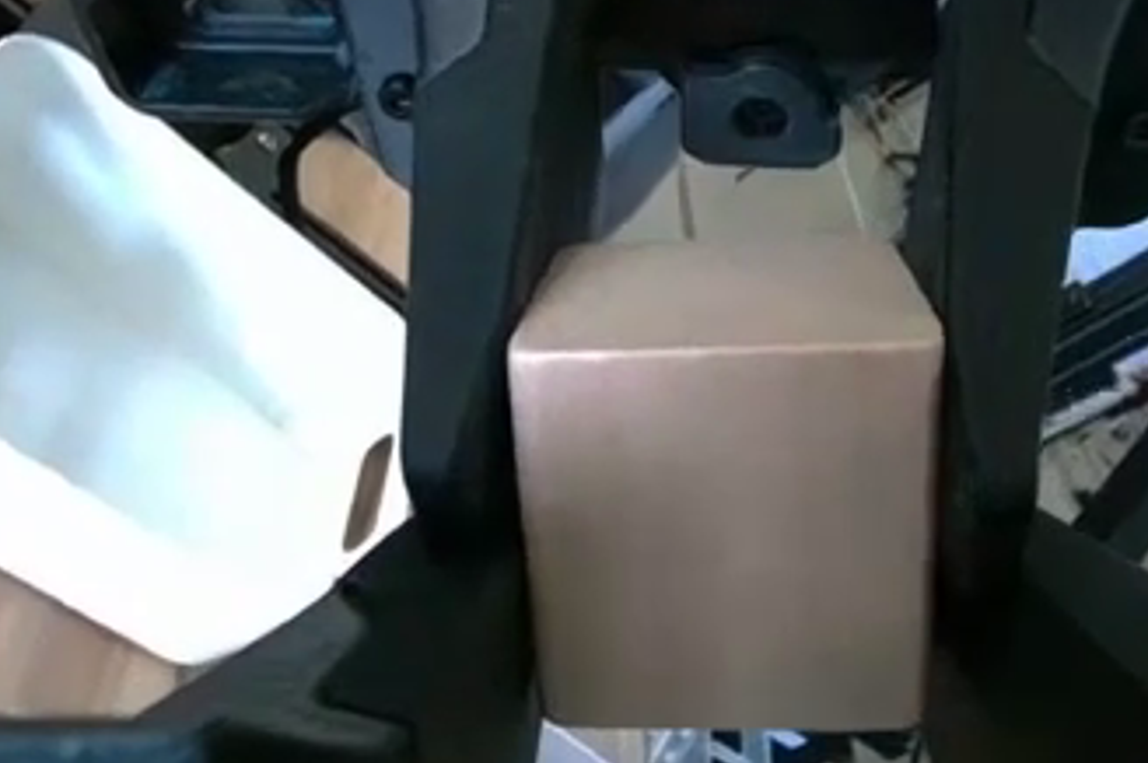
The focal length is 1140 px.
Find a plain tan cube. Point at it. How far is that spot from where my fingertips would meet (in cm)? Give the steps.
Where the fingertips would meet: at (736, 502), depth: about 11.0 cm
Plain tan cube: at (719, 365), depth: about 8.4 cm
Ahead = object depth - fingertip depth = 8.4 - 11.0 = -2.6 cm
Right of the fingertips: about -0.4 cm
Down from the fingertips: about -1.4 cm
Distance = sqrt(ahead^2 + right^2 + down^2) = sqrt((-2.6)^2 + (-0.4)^2 + (-1.4)^2) = 3.0 cm
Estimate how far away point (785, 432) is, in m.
0.085
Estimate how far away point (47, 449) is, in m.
0.398
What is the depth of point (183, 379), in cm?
46.0
